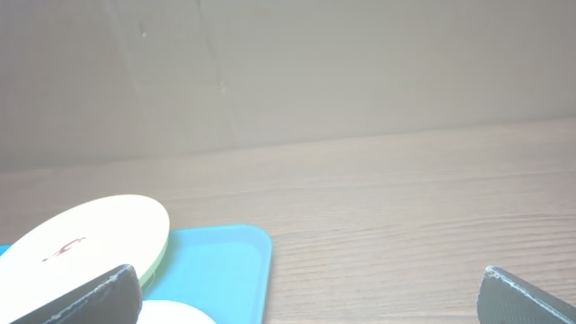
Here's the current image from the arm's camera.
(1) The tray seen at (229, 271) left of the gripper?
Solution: yes
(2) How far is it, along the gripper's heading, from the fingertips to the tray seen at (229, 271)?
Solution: 20.7 centimetres
